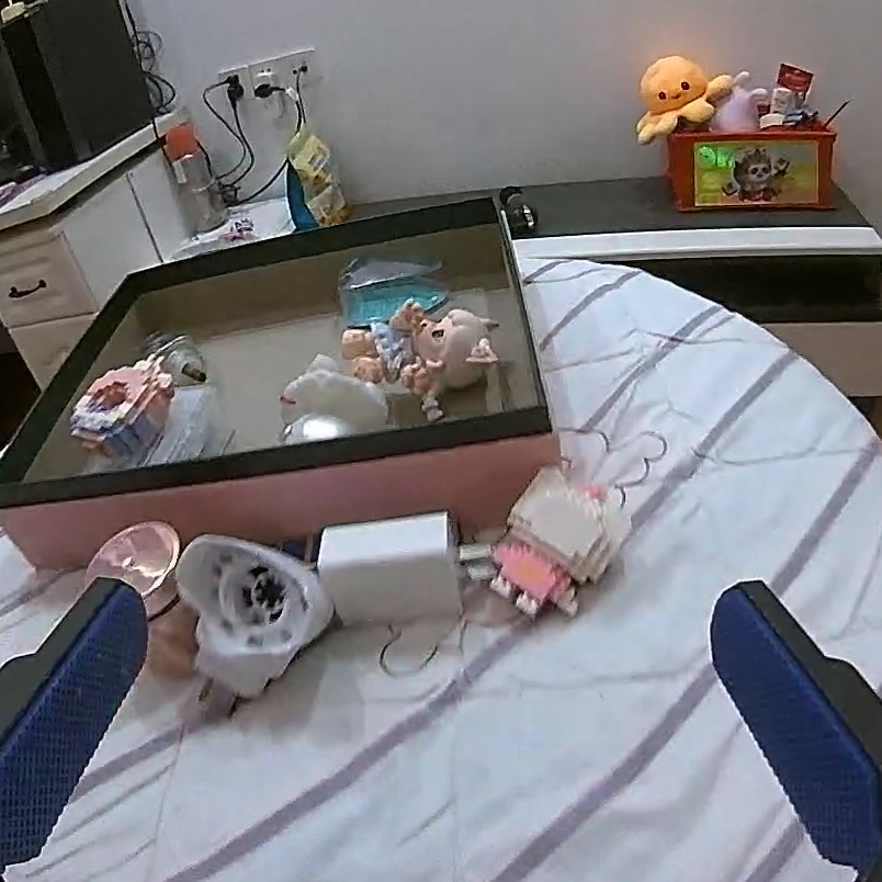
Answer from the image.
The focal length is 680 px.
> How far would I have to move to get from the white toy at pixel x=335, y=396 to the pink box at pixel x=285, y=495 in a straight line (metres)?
0.053 metres
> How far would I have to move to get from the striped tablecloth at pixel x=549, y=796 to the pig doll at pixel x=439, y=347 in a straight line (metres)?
0.222 metres
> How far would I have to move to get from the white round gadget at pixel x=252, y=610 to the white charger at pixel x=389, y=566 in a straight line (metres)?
0.056 metres
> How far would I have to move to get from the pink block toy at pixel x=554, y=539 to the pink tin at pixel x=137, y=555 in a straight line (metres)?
0.161 metres
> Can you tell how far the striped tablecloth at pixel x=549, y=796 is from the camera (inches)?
7.3 inches
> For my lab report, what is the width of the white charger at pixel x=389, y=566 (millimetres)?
52 millimetres
